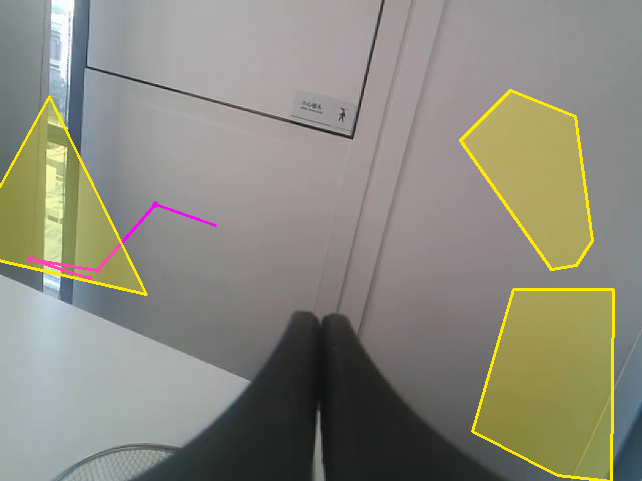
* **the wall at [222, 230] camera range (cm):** 113
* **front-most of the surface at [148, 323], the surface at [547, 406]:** surface at [547, 406]
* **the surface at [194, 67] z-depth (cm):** 106
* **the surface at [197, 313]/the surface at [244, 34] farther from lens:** surface at [197, 313]
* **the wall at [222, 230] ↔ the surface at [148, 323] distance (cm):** 35
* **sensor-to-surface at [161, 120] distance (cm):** 112
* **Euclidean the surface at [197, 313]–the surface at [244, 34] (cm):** 65
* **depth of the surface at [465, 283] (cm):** 95
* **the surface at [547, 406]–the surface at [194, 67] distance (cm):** 98
